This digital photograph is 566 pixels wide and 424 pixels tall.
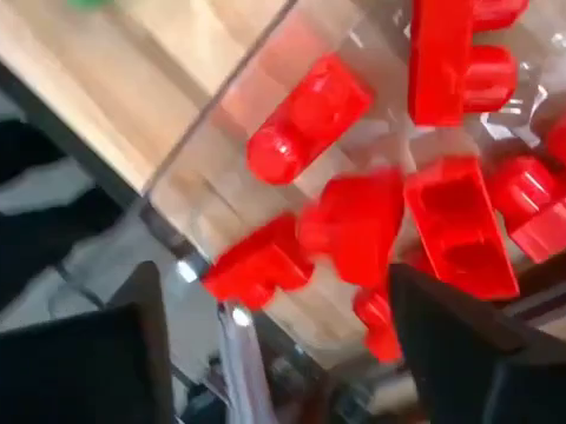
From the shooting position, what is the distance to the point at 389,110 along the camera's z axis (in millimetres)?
189

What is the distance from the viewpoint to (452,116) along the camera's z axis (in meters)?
0.151

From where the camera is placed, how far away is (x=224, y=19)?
0.199 meters

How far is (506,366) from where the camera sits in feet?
0.206

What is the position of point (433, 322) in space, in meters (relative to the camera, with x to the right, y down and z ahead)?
(0.034, 0.025, 0.086)

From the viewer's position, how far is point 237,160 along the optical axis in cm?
23.4

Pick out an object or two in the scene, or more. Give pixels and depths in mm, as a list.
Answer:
- red blocks (443, 224): 164 mm

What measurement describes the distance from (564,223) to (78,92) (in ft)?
0.913

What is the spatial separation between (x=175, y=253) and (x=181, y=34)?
0.150 m

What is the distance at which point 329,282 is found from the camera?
0.829 ft

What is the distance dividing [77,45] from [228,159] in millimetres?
115

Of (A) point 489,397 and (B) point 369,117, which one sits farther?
(B) point 369,117

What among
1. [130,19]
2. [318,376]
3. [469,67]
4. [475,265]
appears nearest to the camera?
[469,67]

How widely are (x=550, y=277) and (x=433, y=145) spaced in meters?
0.092

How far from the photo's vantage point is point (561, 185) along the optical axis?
0.157 metres

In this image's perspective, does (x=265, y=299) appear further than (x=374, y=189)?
Yes

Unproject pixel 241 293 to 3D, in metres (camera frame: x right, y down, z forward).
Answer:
(-0.026, 0.050, 0.236)

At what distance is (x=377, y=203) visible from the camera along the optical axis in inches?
6.03
